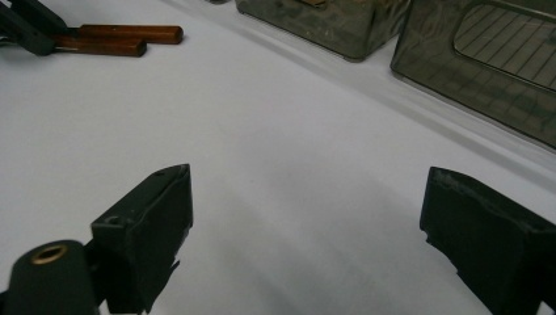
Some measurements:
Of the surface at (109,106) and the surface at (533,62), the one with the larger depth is the surface at (109,106).
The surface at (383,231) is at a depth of 0.13 metres.
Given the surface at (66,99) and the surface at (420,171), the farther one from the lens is the surface at (66,99).
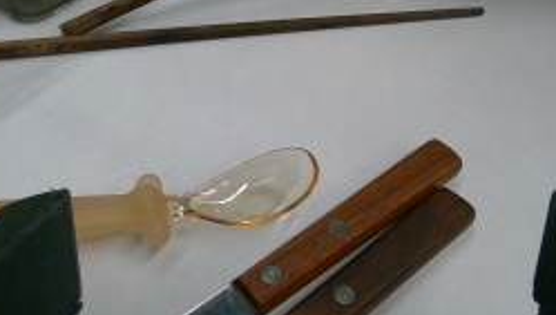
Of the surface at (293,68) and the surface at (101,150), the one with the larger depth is the surface at (293,68).
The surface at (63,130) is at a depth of 0.18 metres.
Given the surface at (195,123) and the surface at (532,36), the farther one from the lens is the surface at (532,36).
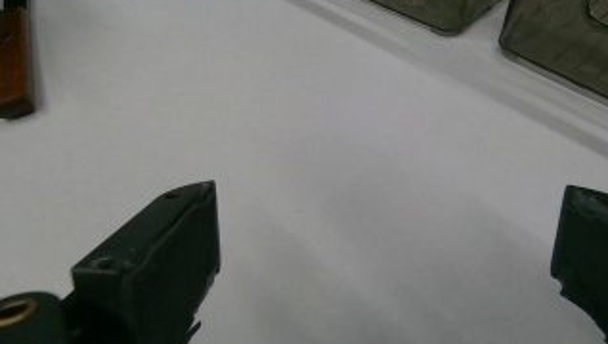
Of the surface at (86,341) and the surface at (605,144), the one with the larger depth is the surface at (605,144).
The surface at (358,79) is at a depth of 0.20 metres.
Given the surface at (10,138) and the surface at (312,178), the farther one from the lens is the surface at (10,138).
